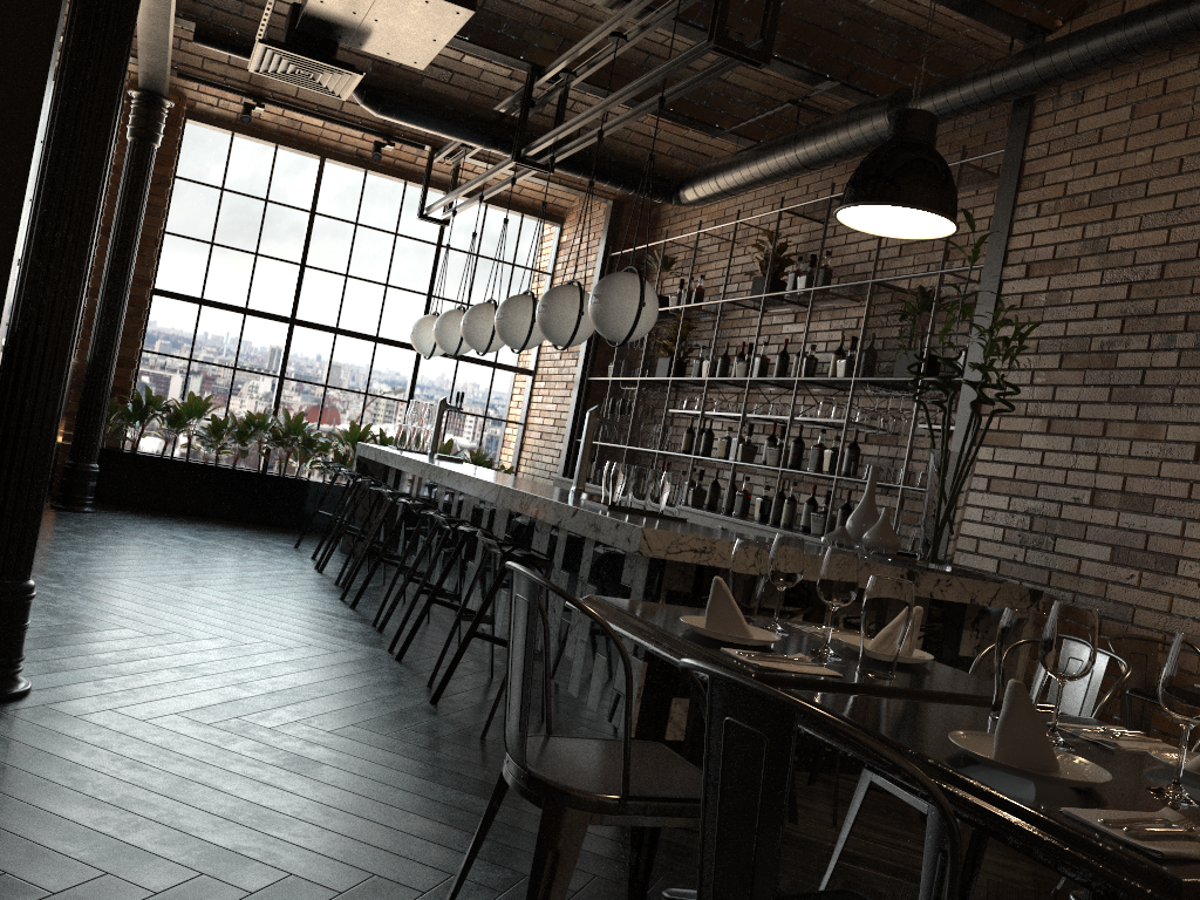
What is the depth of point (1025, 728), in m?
1.50
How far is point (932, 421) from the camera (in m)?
5.56
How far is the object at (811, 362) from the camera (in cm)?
663.2
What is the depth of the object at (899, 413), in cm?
563.4
